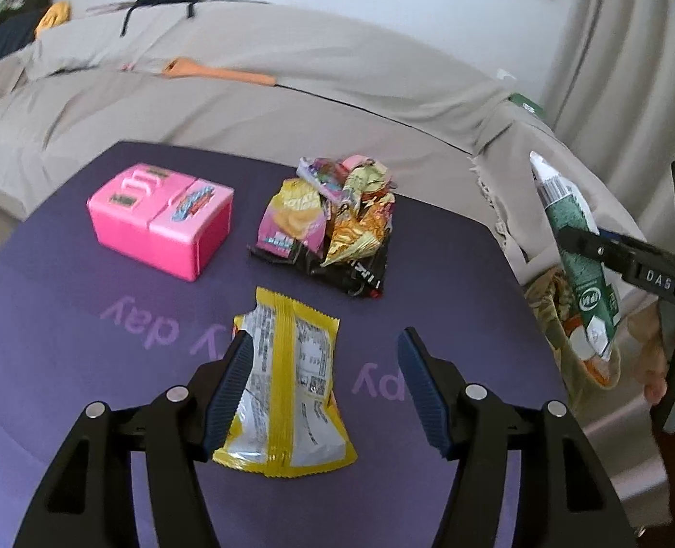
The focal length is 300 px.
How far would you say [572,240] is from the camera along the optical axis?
0.170 meters

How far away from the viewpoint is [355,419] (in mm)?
172

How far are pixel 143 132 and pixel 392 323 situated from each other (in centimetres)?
53.9

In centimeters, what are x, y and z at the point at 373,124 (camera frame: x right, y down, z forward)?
(9.6, -37.9, 68.5)

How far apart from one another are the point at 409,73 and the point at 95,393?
0.984 meters

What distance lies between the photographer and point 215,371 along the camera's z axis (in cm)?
8.3

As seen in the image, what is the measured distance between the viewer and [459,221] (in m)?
0.407

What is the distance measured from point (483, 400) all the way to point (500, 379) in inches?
7.68

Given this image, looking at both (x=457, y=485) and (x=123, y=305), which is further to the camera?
(x=123, y=305)

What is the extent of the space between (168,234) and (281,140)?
14.88 inches

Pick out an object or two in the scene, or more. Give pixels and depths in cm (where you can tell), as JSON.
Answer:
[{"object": "carton", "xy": [577, 260], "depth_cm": 16.8}, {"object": "flat yellow-edged wrapper", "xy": [286, 391], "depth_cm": 14.7}, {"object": "purple table", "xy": [62, 342]}, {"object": "pink box", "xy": [161, 217], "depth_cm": 18.2}, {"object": "patterned bag", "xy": [568, 338]}]

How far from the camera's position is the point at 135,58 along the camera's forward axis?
70.6 centimetres

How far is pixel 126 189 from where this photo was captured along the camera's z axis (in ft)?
0.611

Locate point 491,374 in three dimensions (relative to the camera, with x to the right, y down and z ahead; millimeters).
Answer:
(135, 88, 225)

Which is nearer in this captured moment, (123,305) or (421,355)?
(421,355)

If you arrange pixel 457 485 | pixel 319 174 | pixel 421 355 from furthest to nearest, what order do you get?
pixel 319 174
pixel 421 355
pixel 457 485

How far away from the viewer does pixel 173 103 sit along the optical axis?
1.714 ft

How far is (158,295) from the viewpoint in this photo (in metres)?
0.188
